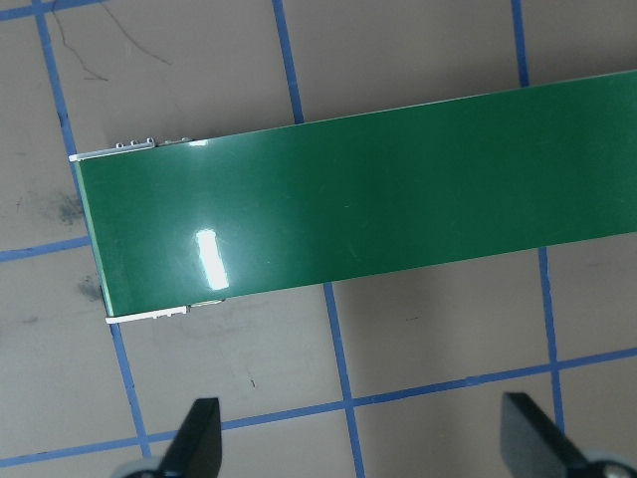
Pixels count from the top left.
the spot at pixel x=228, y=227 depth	43.2 cm
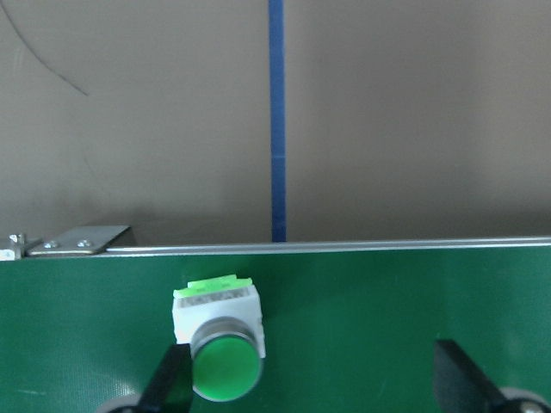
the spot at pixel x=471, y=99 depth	28.6 cm
